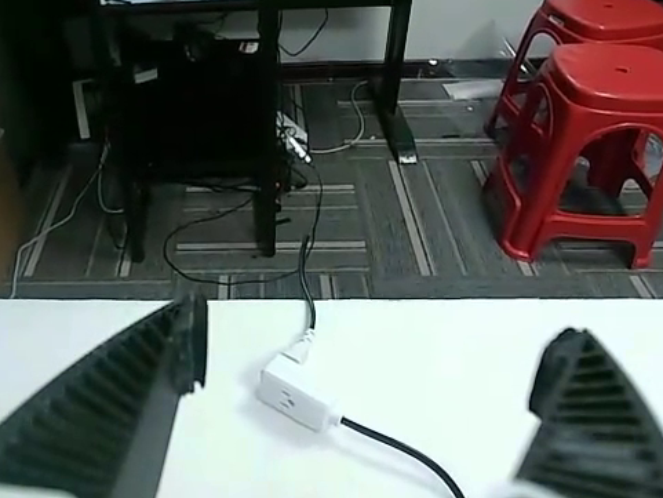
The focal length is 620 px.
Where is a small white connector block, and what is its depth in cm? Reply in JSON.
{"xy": [288, 388], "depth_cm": 38.3}
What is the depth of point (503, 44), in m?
2.06
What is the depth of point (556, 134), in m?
1.30
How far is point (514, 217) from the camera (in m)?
1.41
